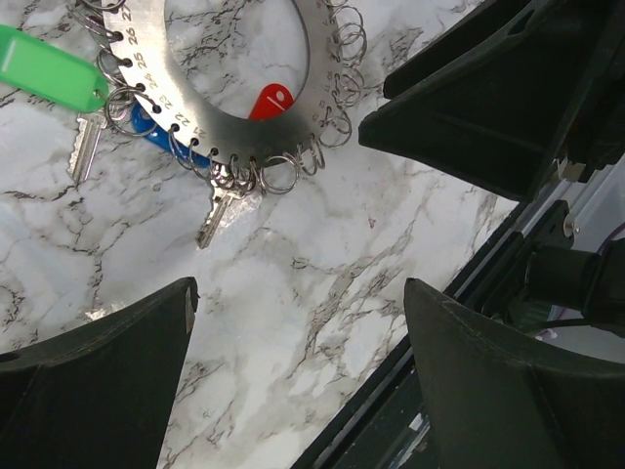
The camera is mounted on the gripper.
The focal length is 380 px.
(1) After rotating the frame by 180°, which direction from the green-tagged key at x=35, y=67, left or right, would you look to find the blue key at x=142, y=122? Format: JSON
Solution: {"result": "left"}
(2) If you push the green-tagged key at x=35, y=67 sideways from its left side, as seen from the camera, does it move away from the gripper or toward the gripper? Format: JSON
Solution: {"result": "toward the gripper"}
